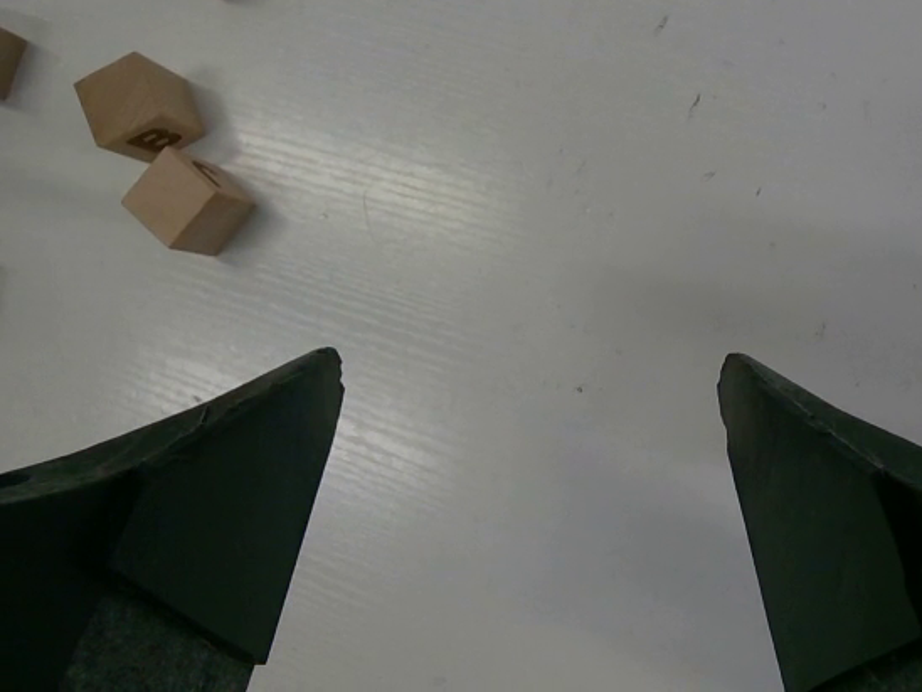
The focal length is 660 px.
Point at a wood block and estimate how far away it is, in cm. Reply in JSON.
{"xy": [185, 199], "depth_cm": 25.3}
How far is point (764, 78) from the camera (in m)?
0.26
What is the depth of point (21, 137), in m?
0.29
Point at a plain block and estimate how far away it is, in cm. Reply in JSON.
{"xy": [140, 110], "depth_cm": 25.9}
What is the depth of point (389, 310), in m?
0.27
